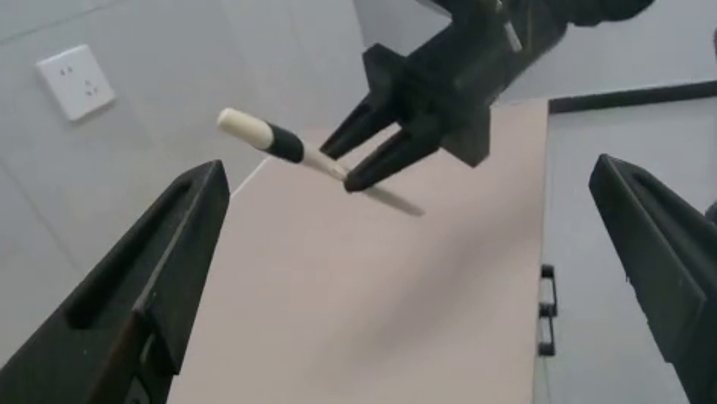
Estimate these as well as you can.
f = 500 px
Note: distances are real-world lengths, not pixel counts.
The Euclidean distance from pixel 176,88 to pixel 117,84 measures 0.107 metres.
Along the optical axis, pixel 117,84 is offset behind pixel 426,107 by 0.313 metres.
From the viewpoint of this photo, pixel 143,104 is 0.721 metres away.
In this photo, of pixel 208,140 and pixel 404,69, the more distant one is pixel 208,140.
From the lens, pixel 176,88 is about 0.779 metres away.
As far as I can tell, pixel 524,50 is 0.367 metres from the camera.
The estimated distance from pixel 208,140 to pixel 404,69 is 0.555 metres.
